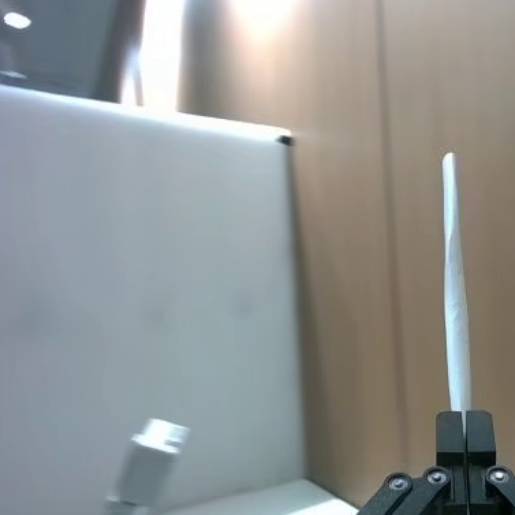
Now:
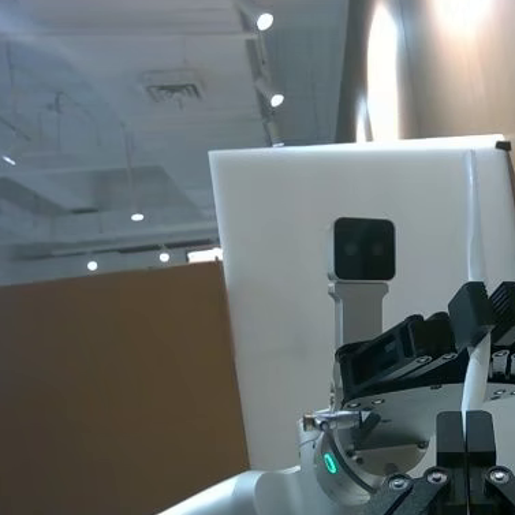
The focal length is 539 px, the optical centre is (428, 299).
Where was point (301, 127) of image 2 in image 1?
[46, 59]
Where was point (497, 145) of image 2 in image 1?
[280, 139]
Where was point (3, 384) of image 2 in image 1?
out of view
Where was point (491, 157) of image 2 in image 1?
[272, 150]
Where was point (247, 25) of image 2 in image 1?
out of view
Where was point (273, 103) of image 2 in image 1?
[12, 22]
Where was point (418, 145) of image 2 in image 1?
[197, 122]
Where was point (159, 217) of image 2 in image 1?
out of view
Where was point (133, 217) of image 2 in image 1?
out of view
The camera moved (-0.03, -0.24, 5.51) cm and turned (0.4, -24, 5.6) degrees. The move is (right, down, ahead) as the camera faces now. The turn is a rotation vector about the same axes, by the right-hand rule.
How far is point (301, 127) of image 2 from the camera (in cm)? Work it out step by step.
Same point in image 1: (46, 59)
Lens distortion: too large to triangulate
Depth by eye ~ 401.2 cm
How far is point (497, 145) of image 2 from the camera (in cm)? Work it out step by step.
Same point in image 1: (280, 139)
Lens distortion: small
Corrected for the turn = (280, 139) rotated by (-0.4, 24, -5.6) degrees = (495, 152)
Shift in y = 152 - 145 = 7 px, too small to triangulate
Depth by eye ~ 101.7 cm
